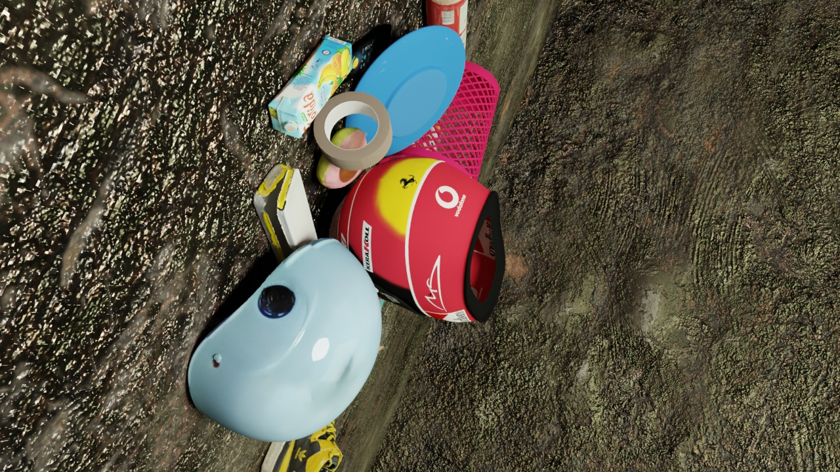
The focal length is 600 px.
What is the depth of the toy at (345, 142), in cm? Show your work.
Endpoints: (360, 129), (327, 188)
True size ≈ 9.1 cm
Size in the image = √((360 - 327)² + (188 - 129)²) = 68 px
Depth = focal length × true size / size in the image = 600 × 9.1 / 68 = 80.3 cm
